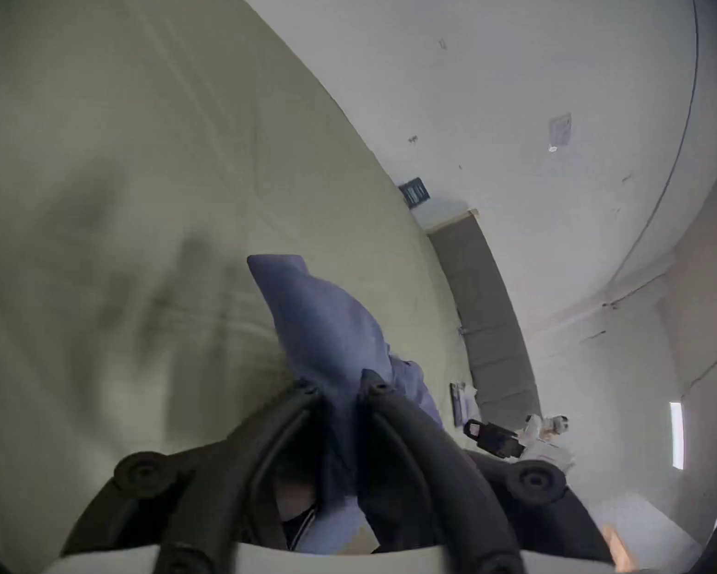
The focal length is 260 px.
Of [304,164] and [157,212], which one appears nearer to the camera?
[157,212]

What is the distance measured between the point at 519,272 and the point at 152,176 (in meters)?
2.788

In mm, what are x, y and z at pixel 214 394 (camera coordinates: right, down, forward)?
(-97, 76, 154)

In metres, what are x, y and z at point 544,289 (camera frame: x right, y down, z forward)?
(2.368, 0.088, 2.805)

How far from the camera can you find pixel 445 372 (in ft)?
2.562

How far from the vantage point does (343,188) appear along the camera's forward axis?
1.702 ft

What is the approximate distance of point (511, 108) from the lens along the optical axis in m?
0.869

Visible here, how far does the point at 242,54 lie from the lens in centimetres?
31.6

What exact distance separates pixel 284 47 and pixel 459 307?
4.217 ft

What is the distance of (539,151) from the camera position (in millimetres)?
1084

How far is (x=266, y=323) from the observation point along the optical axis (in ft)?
0.732

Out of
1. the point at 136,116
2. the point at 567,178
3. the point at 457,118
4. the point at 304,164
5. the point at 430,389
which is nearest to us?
the point at 136,116

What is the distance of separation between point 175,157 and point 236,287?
0.130 meters

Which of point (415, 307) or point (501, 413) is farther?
point (501, 413)

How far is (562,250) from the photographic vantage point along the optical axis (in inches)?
80.71

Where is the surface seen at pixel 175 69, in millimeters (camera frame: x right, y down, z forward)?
(-207, -242, 175)

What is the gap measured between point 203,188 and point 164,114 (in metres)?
0.090

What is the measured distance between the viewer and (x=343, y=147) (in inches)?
25.27

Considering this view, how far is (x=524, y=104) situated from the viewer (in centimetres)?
84.1

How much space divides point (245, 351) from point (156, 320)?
75 millimetres

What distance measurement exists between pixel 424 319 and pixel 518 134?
106.5cm

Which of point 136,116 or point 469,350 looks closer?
point 136,116

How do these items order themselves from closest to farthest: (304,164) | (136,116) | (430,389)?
(136,116) → (304,164) → (430,389)
